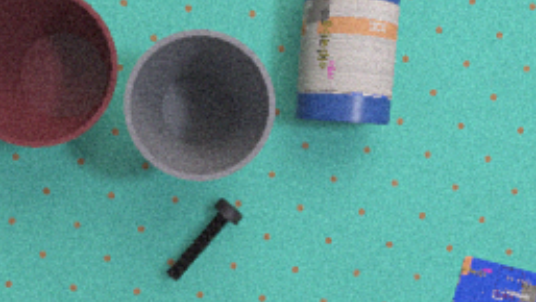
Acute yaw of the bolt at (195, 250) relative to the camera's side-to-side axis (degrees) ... 49°
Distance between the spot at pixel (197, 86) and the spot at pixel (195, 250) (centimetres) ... 10.3 cm
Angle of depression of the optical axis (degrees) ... 83°
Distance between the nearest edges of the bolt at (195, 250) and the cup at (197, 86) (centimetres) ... 3.0 cm
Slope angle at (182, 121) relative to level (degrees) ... 1°
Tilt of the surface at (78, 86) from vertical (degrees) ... 90°
